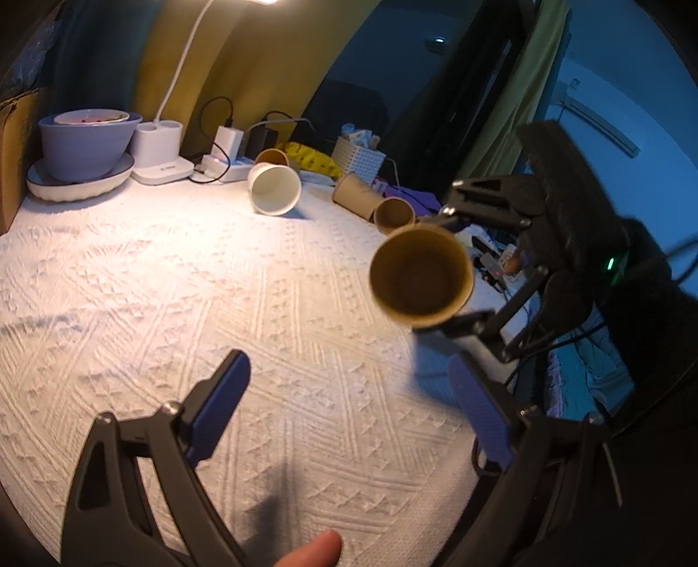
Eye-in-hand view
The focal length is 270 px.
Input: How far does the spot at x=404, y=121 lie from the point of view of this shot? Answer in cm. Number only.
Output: 111.3
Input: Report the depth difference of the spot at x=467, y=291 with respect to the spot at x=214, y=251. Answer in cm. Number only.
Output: -6.5
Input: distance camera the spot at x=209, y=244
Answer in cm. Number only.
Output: 24.3
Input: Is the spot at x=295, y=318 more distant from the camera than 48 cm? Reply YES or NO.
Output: NO
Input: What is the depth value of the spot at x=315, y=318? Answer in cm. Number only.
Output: 23.0
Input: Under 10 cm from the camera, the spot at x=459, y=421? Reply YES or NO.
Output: NO
